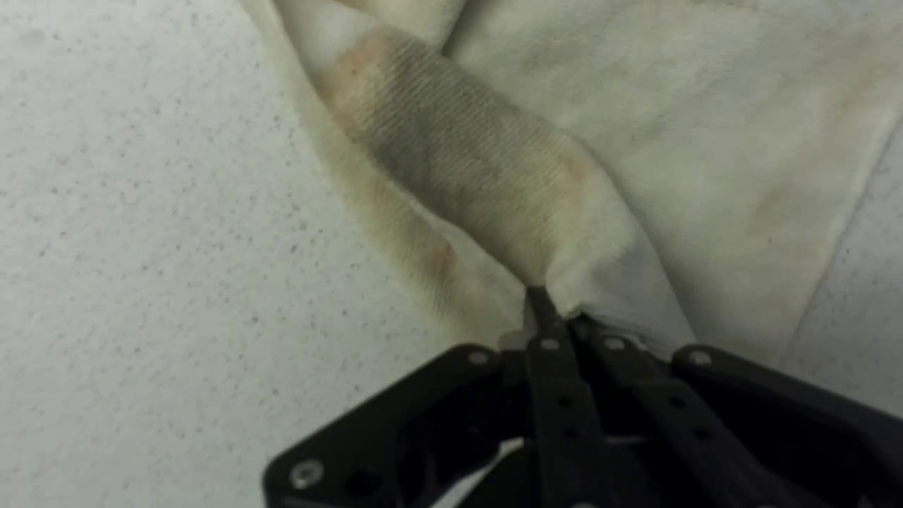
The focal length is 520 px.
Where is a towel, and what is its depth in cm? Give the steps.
Pixel: (609, 150)
Edge pixels: (332, 181), (865, 181)
Span in pixels = 865 − 332 = 533 px
Physical span ≈ 19.7 cm
Depth = focal length × physical span ÷ span in pixels = 520 × 19.7 ÷ 533 = 19.2 cm
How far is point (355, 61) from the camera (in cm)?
17.6
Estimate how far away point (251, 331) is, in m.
0.224
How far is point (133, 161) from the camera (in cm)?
20.7
